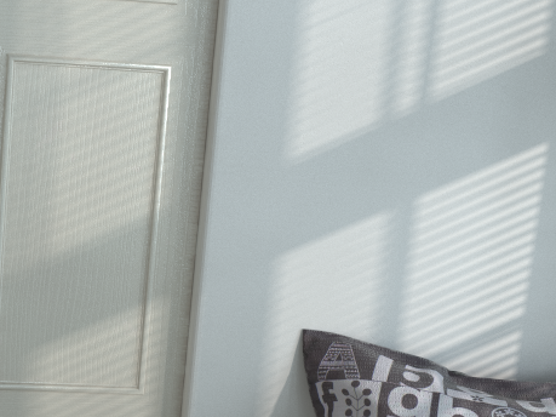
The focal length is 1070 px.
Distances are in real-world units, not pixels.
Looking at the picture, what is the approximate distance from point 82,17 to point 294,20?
0.31m

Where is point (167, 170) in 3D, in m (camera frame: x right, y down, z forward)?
(-0.17, -0.06, 1.61)

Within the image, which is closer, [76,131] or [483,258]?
[76,131]

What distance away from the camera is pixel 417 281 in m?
1.71

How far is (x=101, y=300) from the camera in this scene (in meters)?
1.64

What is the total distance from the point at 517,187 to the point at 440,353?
286 millimetres

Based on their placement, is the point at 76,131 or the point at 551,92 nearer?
the point at 76,131

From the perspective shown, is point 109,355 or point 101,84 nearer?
point 101,84

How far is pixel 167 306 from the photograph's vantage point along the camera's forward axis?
167 centimetres

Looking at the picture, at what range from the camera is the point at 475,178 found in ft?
5.53

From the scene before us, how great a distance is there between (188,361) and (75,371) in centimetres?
17

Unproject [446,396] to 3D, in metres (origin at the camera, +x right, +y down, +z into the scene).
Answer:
(0.24, 0.27, 1.64)

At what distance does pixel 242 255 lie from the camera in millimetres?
1635

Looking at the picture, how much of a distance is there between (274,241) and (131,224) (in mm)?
218

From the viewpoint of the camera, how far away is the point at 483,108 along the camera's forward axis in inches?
65.3

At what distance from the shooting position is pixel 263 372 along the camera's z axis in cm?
169

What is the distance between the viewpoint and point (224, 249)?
163cm

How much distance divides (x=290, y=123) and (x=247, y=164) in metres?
0.09

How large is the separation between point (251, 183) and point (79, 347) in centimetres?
37

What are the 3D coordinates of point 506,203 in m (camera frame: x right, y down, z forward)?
(0.35, -0.01, 1.71)

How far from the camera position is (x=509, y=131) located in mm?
1678
